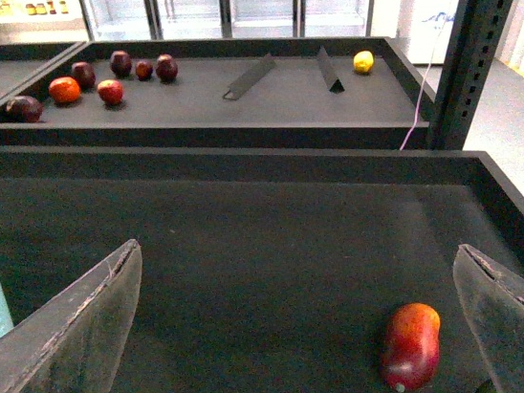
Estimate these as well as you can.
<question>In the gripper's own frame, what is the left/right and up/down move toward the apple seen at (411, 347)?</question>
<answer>16.3 cm right; 33.4 cm down.</answer>
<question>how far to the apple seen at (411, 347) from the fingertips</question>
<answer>42.6 cm.</answer>
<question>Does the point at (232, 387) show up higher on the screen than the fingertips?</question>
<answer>No.</answer>
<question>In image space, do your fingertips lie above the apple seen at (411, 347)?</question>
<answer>Yes.</answer>
